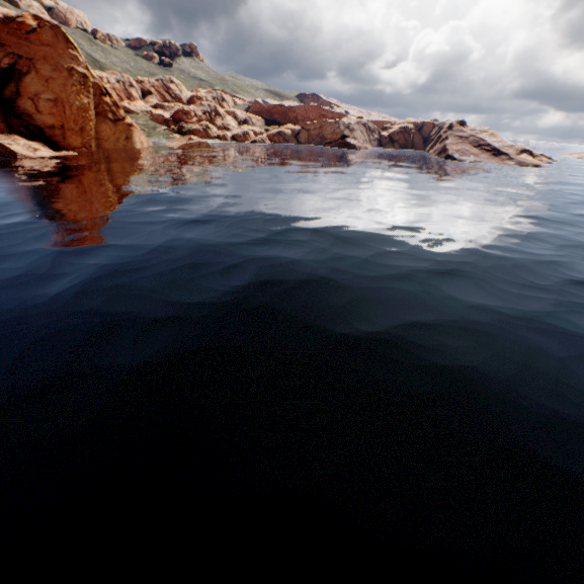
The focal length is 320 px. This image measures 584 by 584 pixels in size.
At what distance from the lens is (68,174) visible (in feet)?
136

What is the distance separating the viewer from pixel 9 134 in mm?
50992

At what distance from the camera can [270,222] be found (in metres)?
29.4

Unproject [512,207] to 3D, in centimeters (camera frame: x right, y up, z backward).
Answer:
(2849, 1083, -4168)

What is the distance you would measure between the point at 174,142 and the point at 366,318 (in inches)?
3201

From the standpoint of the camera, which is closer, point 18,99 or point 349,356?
point 349,356

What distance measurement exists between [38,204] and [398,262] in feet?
102

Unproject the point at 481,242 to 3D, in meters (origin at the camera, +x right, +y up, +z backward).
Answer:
(16.56, 4.33, -28.21)

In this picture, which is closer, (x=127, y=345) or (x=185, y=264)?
(x=127, y=345)

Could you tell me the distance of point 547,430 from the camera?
10.7 metres

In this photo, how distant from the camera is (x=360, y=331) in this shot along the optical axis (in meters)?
15.1

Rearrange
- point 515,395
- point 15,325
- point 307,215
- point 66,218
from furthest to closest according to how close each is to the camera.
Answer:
point 307,215 → point 66,218 → point 15,325 → point 515,395

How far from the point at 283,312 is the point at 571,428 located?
11884 mm

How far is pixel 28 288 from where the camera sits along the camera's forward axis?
1662 cm

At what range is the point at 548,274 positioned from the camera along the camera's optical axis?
22.7 m

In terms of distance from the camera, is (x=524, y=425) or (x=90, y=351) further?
(x=90, y=351)

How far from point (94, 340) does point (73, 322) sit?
193 cm

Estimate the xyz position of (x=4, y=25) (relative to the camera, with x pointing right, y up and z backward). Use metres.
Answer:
(-44.50, 41.18, -51.79)

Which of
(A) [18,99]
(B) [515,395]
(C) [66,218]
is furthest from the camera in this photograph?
(A) [18,99]

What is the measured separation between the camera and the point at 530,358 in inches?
555

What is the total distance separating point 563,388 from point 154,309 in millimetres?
17858

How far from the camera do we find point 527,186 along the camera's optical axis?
194ft

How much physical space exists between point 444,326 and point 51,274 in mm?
21169
